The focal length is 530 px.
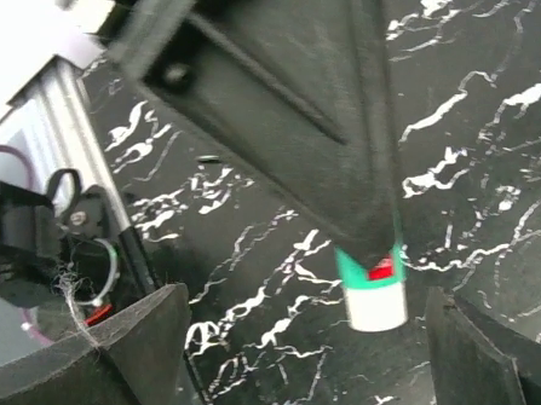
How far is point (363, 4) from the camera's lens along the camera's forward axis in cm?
12.8

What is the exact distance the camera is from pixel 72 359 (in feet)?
0.308

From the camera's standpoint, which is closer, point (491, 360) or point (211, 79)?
point (491, 360)

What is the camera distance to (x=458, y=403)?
106mm

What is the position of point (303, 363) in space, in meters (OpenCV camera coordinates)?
(0.026, 0.124, 0.399)

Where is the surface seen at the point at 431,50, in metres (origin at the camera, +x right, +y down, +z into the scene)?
(0.132, -0.124, 0.423)

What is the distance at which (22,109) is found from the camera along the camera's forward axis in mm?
711

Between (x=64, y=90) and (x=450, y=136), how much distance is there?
1.590 feet

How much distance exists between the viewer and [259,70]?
0.134m

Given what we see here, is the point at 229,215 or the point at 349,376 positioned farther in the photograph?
the point at 229,215

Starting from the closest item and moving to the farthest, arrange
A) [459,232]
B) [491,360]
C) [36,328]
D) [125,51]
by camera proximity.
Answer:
[491,360] < [125,51] < [459,232] < [36,328]

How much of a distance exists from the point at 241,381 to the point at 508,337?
13.97 inches

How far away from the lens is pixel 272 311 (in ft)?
1.400

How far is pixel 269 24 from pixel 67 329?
1.591 feet

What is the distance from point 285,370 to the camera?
0.404 m

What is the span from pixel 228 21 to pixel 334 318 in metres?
0.301

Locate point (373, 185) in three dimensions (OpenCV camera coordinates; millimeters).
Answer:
(28, -5, 141)

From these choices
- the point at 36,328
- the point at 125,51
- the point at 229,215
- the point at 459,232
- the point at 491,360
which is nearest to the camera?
the point at 491,360

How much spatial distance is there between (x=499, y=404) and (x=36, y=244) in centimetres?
41.5

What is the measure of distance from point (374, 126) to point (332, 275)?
283 millimetres

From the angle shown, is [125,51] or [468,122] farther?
[468,122]

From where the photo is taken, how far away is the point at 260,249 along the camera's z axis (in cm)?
45.1

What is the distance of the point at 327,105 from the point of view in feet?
0.448
